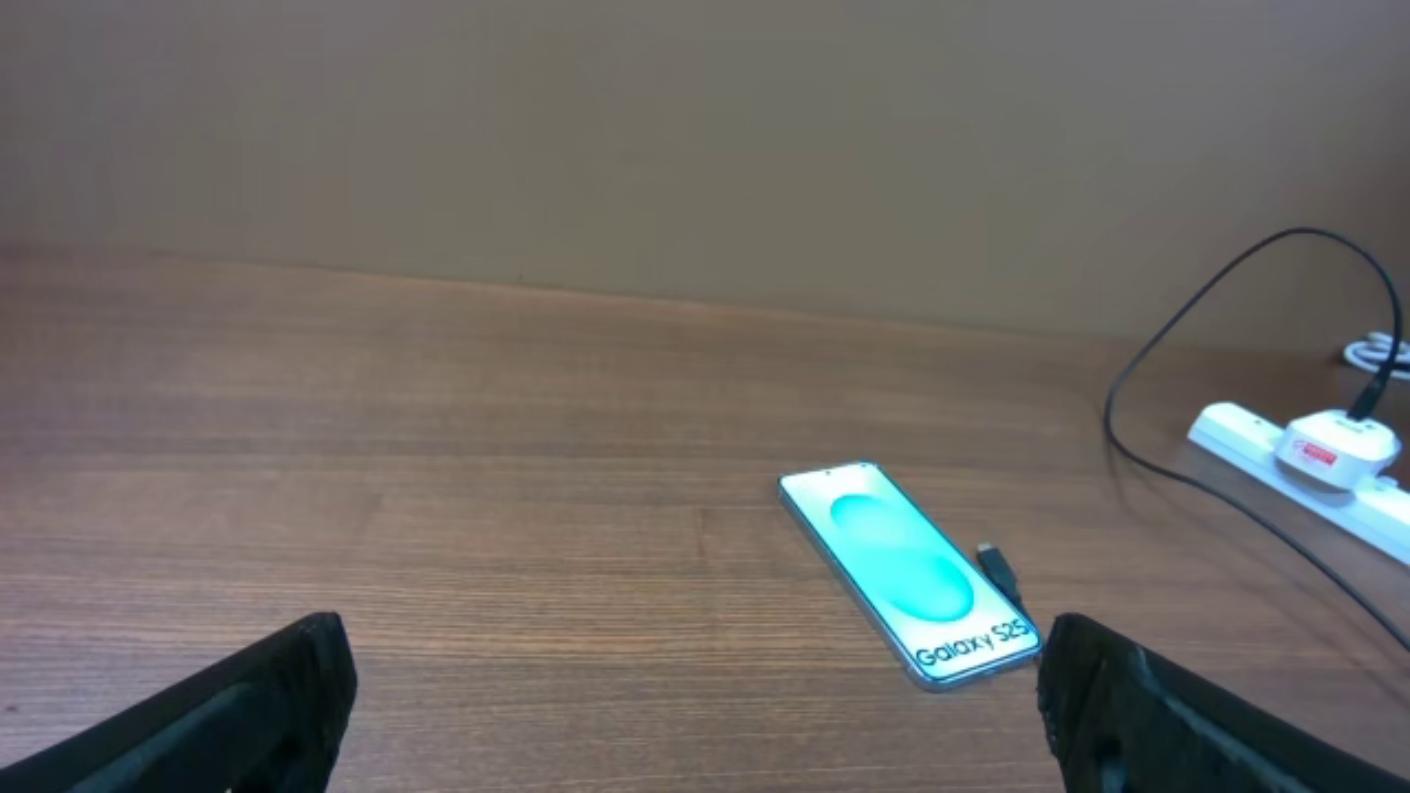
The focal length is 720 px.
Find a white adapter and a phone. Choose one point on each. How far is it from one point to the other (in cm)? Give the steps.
White adapter: at (1338, 448), depth ≈ 44.9 cm
Phone: at (957, 631), depth ≈ 32.5 cm
Offset across the image ≈ 29.6 cm
Depth offset = 44.9 - 32.5 = 12.4 cm
Total distance = √(offset across the image² + depth offset²) = √(29.6² + 12.4²) = 32.1 cm
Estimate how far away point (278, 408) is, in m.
0.409
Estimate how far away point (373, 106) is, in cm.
51.8
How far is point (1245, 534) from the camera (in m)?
0.441
